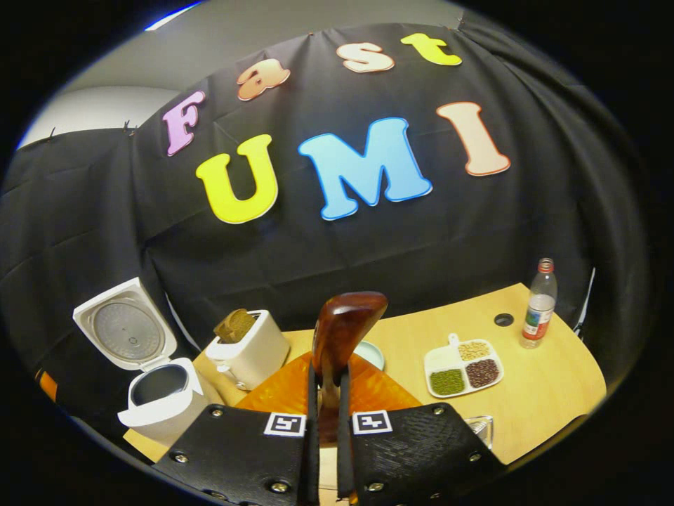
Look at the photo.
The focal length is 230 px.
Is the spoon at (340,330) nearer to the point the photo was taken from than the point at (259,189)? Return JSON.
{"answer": true}
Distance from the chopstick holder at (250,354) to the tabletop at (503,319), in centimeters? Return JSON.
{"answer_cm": 60.9}
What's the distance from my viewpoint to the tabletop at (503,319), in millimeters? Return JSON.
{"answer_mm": 429}
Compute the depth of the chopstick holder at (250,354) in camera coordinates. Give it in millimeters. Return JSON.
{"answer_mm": 431}
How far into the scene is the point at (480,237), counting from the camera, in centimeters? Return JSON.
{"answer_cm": 60.8}
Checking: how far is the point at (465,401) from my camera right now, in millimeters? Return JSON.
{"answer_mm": 269}
